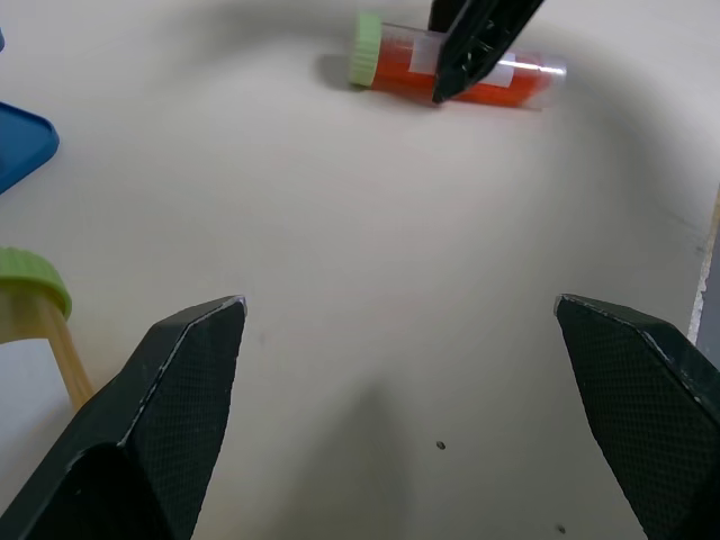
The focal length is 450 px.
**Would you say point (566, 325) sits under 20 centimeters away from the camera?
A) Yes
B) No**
A) Yes

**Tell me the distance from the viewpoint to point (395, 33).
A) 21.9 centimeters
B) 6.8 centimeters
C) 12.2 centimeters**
A) 21.9 centimeters

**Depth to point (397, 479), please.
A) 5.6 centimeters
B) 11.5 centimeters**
B) 11.5 centimeters

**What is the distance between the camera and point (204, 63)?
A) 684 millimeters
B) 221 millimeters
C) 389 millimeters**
B) 221 millimeters

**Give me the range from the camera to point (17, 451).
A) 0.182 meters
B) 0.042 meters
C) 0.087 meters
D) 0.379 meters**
C) 0.087 meters

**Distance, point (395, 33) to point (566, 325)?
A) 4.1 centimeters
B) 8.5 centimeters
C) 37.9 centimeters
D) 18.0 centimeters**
D) 18.0 centimeters

